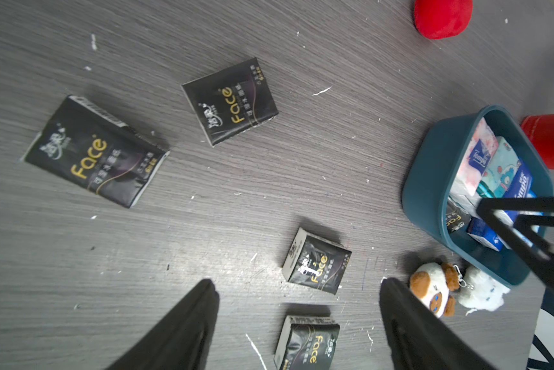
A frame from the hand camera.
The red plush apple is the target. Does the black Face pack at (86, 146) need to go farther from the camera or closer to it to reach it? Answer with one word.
farther
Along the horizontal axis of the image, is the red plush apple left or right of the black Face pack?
right
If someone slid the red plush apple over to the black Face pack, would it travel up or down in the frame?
down
